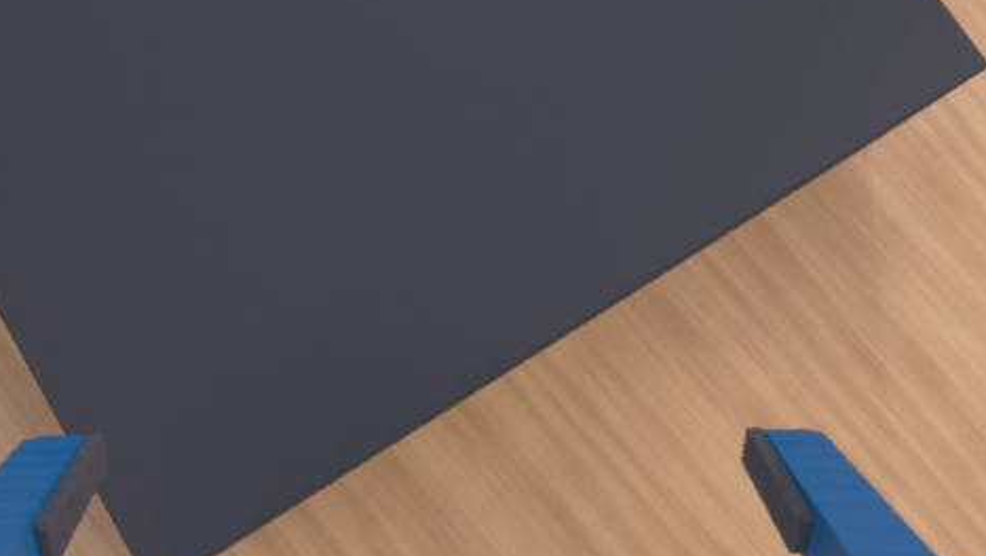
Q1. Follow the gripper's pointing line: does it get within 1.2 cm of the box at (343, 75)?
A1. Nope.

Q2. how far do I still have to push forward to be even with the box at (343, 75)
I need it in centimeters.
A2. 13

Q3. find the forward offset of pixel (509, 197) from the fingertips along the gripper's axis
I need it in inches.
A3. 4

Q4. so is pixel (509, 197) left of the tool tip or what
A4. Nope.

